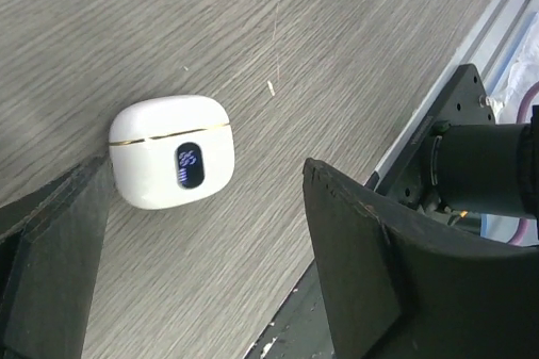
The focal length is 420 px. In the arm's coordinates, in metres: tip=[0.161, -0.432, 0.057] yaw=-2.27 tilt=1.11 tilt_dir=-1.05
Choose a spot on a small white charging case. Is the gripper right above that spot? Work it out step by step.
Small white charging case: pixel (172, 150)
Going straight down, the gripper lands at: (179, 169)
Error right in the picture ≈ -0.004 m
Error up in the picture ≈ 0.007 m
Picture right, in the arm's axes = (cos(yaw), sin(yaw)) = (cos(-2.27), sin(-2.27)) = (-0.644, -0.765)
Picture up, in the arm's axes = (-sin(yaw), cos(yaw)) = (0.765, -0.644)
Move = error right × picture right + error up × picture up = -0.004 × (-0.644, -0.765) + 0.007 × (0.765, -0.644) = (0.008, -0.001) m
New position = tip + move = (0.161, -0.432) + (0.008, -0.001) = (0.169, -0.433) m
Distance to move = √(0.008² + (-0.001)²) = 0.008 m
Lined up (within 0.02 m)? 0.008 < 0.02, so yes
